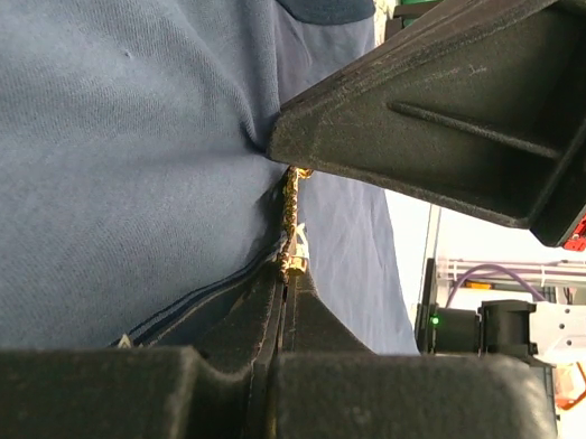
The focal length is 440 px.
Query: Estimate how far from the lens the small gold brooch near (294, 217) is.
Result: around 140 mm
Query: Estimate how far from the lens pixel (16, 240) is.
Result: around 72 mm
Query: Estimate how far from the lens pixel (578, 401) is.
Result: around 1929 mm
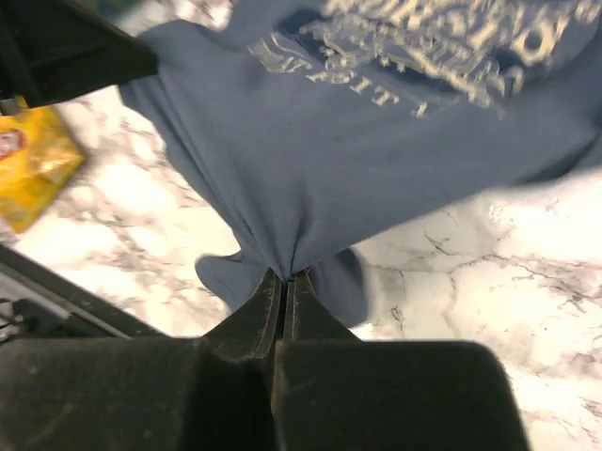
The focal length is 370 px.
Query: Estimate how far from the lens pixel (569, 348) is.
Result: around 282 mm
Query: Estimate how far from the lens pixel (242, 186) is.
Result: around 181 mm
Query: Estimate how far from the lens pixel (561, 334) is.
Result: around 284 mm
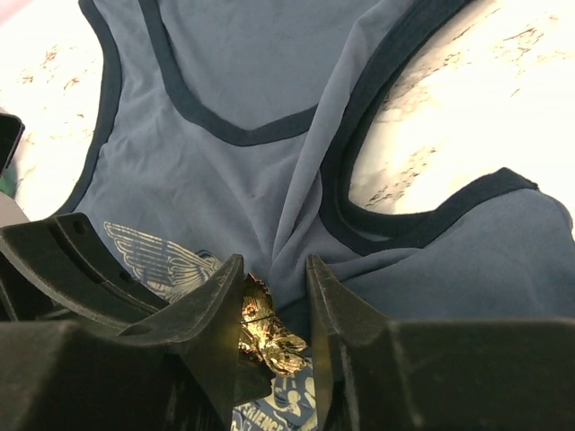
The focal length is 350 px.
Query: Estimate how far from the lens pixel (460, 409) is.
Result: around 29 mm
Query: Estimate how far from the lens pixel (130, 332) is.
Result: around 72 mm
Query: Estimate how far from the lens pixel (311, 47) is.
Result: around 221 mm
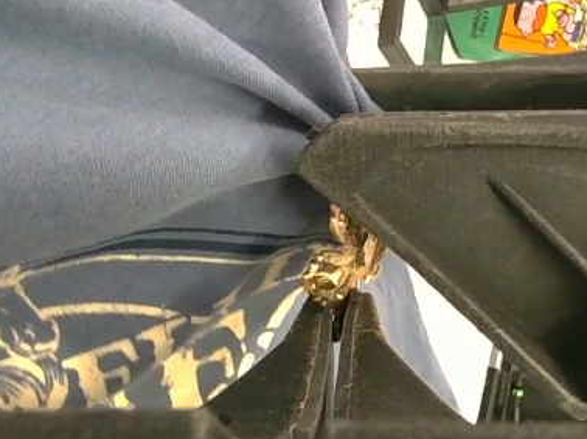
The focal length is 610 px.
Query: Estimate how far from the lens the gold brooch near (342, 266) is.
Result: around 136 mm
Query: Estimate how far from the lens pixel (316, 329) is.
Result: around 115 mm
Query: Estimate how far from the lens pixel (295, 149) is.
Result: around 130 mm
